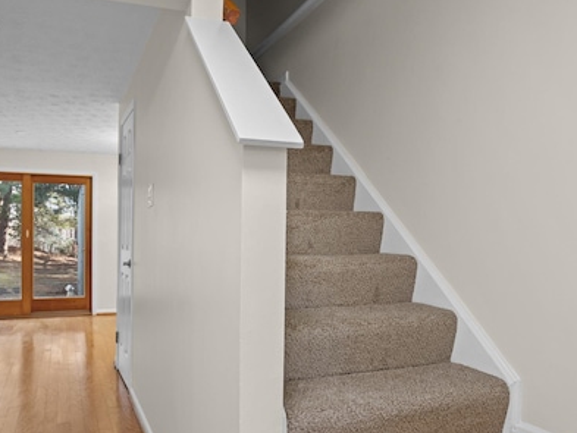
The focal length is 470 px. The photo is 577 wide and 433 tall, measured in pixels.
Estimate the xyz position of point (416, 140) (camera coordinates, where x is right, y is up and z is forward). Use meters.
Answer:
(0.56, 0.34, 2.20)

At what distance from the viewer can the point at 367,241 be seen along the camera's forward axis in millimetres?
2349

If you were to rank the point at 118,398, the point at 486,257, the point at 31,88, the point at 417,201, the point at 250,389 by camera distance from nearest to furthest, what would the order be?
the point at 250,389 → the point at 486,257 → the point at 417,201 → the point at 118,398 → the point at 31,88

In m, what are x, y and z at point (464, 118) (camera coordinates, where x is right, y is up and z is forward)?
(0.68, 0.38, 1.95)

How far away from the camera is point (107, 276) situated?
6.35 m

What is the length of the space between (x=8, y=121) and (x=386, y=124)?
380cm

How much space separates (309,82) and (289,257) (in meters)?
1.55

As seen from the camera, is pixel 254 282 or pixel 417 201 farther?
pixel 417 201

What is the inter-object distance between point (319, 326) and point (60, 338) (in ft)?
13.3

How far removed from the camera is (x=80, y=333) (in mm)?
4936

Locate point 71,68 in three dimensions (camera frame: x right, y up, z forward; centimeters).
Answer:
(-146, 99, 307)

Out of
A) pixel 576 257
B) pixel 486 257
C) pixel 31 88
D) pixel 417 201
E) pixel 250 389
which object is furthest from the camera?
pixel 31 88

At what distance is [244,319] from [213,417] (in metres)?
0.40

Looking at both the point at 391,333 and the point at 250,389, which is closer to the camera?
the point at 250,389

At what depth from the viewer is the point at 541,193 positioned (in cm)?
163

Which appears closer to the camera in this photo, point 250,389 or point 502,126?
point 250,389

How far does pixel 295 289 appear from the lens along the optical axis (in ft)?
6.35

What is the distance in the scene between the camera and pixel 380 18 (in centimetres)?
250

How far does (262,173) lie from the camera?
121 cm

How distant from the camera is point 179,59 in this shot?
1887 millimetres

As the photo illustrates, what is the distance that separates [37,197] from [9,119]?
2.03 meters

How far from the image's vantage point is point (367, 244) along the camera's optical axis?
235 cm

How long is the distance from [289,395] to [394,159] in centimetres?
131
